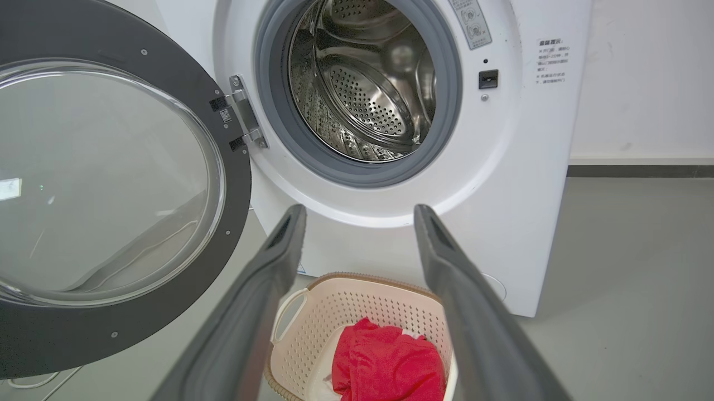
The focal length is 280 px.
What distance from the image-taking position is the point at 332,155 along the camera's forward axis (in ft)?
1.920

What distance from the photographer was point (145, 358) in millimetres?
700

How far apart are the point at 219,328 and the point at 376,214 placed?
1.625 feet

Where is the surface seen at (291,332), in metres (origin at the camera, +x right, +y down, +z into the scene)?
(-0.120, 0.257, 0.522)

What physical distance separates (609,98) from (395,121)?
0.613 metres

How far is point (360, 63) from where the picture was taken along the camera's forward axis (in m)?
0.783

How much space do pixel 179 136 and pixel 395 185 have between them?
0.371m

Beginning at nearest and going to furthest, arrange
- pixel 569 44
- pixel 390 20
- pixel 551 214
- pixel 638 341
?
1. pixel 569 44
2. pixel 551 214
3. pixel 638 341
4. pixel 390 20

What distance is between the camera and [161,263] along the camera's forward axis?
1.473ft

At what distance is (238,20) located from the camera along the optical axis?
437 mm

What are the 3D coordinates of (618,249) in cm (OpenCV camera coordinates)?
(65.4, 12.8, 65.6)

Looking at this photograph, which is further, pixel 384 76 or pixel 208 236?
pixel 384 76

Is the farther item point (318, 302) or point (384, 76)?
point (384, 76)

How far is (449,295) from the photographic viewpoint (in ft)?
0.261

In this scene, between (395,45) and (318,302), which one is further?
(395,45)

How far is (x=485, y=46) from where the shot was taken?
0.332 meters

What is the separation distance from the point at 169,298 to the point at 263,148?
12.61 inches

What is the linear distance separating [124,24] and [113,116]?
125mm

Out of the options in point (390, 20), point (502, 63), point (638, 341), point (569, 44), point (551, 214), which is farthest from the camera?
point (390, 20)

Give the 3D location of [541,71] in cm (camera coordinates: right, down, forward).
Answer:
(21.4, -14.5, 30.9)

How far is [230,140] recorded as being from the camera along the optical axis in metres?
0.499

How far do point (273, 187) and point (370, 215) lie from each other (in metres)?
0.226

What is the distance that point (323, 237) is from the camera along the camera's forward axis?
63.7 centimetres
